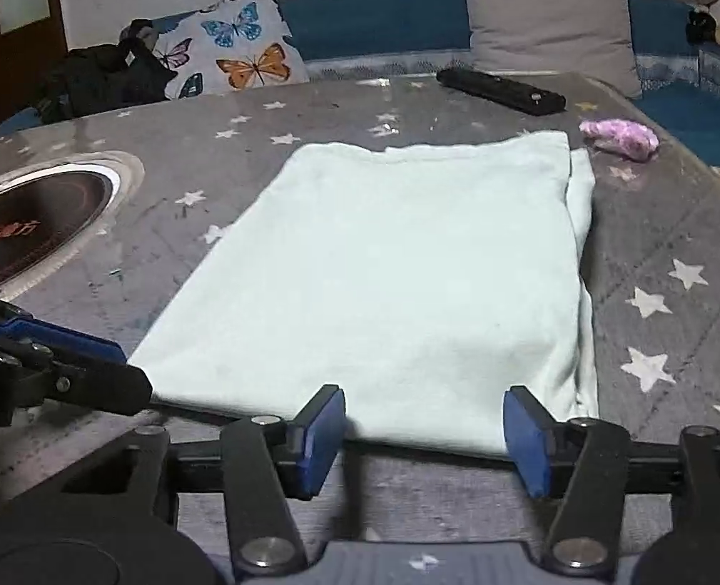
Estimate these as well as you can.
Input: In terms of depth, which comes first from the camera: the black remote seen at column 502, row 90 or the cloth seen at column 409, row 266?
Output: cloth
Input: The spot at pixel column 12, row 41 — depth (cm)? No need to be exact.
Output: 214
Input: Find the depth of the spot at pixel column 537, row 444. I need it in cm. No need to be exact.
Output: 10
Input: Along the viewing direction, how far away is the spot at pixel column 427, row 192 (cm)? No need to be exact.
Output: 27
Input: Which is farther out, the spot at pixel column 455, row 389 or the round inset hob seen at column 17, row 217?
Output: round inset hob seen at column 17, row 217
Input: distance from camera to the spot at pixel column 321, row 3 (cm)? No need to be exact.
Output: 173
